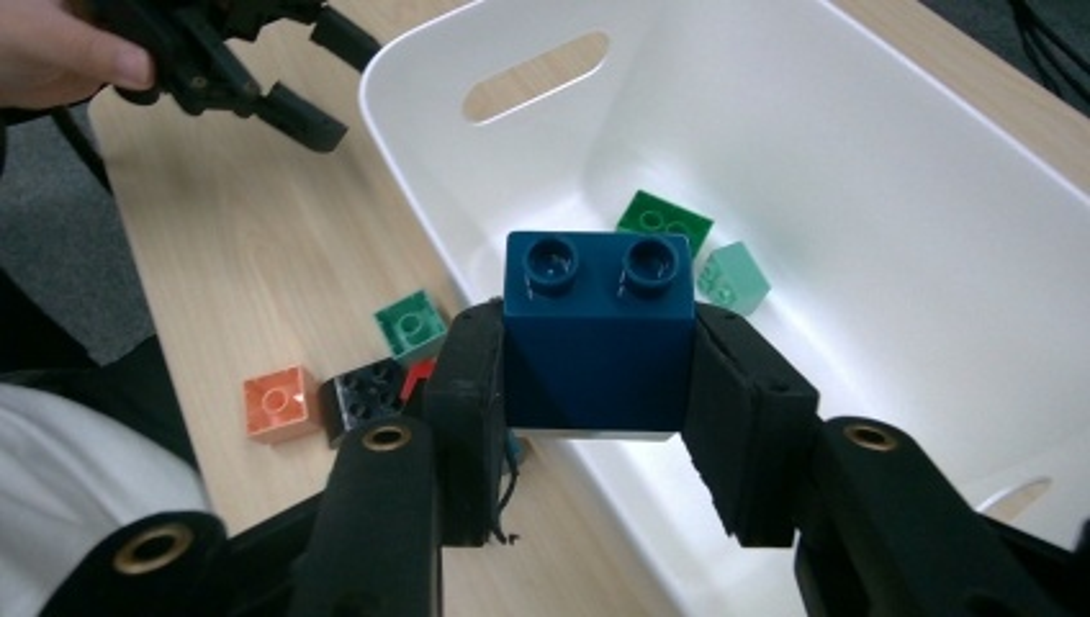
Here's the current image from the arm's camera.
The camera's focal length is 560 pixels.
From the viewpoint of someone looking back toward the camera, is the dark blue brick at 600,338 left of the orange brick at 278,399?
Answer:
Yes
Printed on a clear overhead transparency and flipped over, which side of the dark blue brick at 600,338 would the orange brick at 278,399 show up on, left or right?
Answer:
Right
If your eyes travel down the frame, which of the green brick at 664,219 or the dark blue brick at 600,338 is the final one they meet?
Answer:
The dark blue brick
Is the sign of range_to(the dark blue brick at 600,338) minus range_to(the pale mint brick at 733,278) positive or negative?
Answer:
Negative
